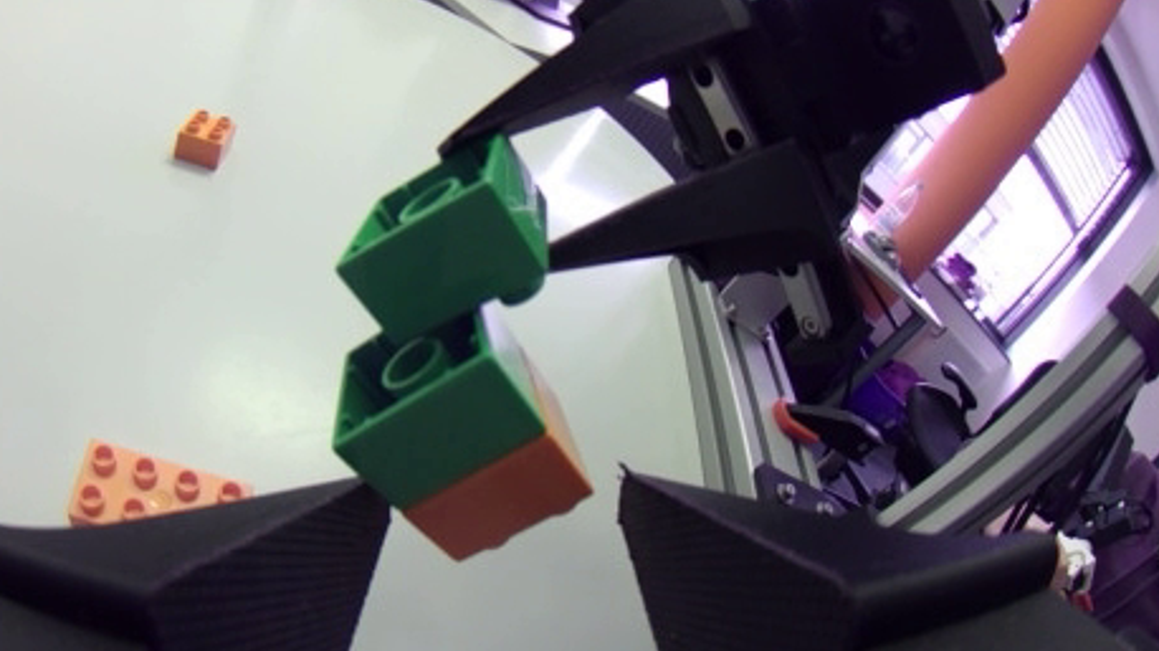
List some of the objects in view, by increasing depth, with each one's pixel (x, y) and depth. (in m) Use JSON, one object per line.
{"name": "orange toy brick", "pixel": [545, 477], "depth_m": 0.099}
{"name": "orange toy brick", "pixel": [115, 482], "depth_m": 0.157}
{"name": "orange toy brick", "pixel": [203, 140], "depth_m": 0.302}
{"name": "black office chair", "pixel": [935, 429], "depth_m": 1.308}

